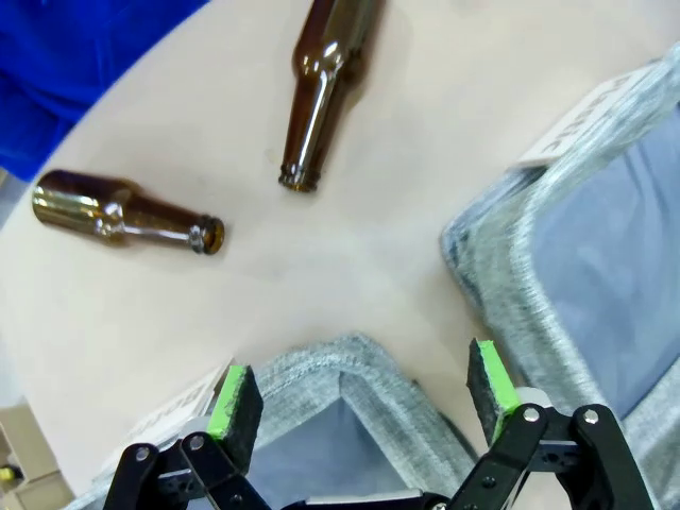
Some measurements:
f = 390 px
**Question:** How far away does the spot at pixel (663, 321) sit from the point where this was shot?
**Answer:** About 0.211 m.

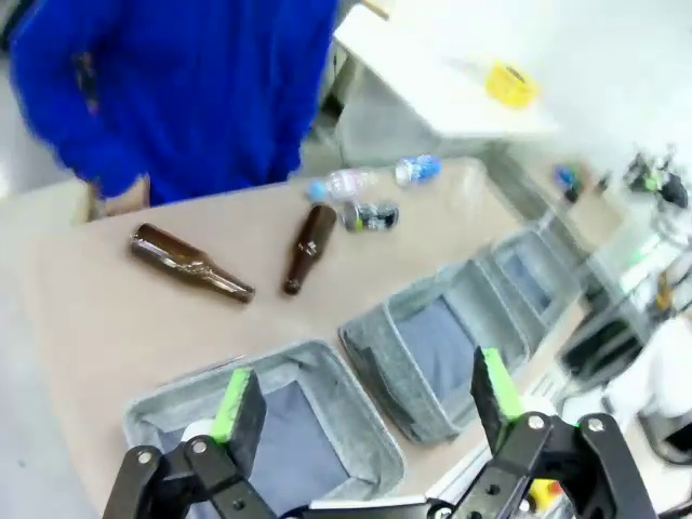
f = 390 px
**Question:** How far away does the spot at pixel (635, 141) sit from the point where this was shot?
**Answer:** About 2.372 m.

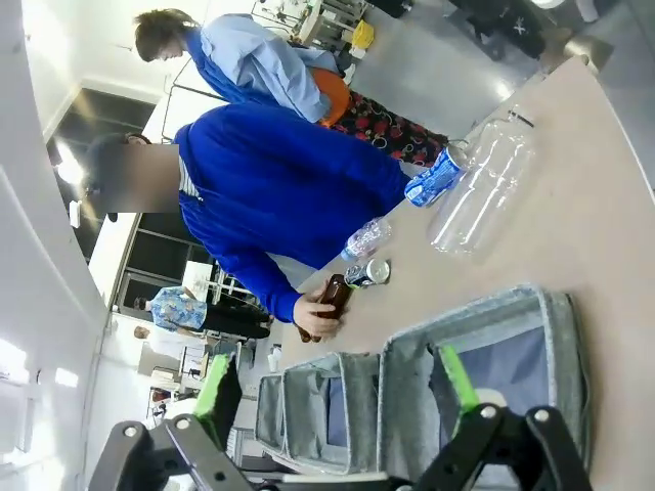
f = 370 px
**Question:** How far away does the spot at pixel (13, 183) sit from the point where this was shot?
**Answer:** About 1.946 m.

